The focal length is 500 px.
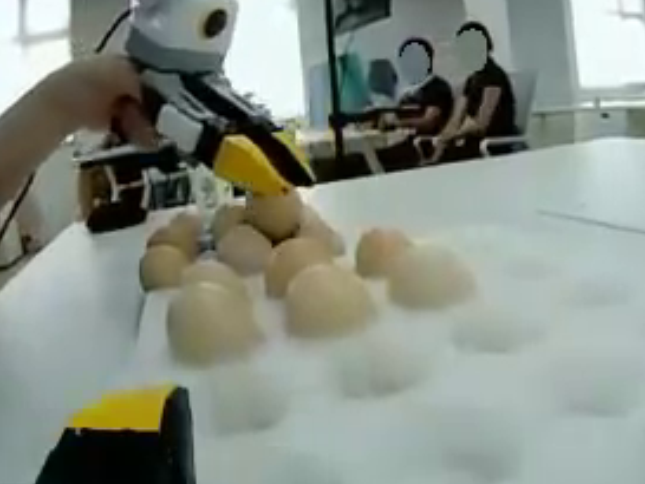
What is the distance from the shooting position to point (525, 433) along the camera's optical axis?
5.03 inches

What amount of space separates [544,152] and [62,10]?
16.710 ft

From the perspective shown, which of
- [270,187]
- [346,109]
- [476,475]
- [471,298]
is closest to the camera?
[476,475]

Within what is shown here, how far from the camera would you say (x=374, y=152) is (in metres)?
2.428

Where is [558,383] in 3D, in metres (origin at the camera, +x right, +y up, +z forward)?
(0.074, -0.049, 0.147)

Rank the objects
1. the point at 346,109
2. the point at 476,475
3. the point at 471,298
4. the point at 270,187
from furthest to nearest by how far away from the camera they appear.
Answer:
the point at 346,109
the point at 270,187
the point at 471,298
the point at 476,475

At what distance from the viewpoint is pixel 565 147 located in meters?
0.992

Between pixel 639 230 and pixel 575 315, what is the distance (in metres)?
0.237

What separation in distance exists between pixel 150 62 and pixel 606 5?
20.829ft

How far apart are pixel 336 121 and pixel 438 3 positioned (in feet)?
12.479

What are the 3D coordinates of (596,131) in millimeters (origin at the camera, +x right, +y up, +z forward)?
(1888, 749, 3027)

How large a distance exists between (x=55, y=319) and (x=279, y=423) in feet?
0.900

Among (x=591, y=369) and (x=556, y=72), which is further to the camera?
(x=556, y=72)

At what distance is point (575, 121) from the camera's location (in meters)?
3.247

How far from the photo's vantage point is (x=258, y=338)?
0.700ft

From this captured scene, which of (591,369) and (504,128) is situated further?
(504,128)

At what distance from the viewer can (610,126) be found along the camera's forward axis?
2914 millimetres

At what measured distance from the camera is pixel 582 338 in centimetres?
17.0

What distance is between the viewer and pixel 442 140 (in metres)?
2.379

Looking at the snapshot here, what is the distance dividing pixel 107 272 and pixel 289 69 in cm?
466.3

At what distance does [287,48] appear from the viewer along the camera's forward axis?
477.7cm

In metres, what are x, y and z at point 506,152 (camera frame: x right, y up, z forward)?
(0.871, 0.422, 2.230)

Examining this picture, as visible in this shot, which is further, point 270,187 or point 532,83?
point 532,83
